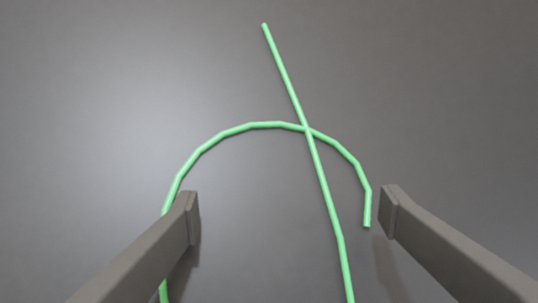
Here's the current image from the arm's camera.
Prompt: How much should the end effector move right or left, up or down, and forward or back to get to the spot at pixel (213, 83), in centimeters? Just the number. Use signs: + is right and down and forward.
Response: (-3.8, -4.0, 6.0)

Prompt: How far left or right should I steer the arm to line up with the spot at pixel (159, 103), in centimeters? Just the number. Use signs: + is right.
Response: -6.4

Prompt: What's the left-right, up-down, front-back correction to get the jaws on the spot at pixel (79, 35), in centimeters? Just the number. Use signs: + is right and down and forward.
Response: (-10.9, -6.5, 6.8)

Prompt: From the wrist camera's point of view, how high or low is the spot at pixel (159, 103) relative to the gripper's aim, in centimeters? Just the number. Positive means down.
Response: -3.3

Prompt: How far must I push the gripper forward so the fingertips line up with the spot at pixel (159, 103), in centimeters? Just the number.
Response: 4.5

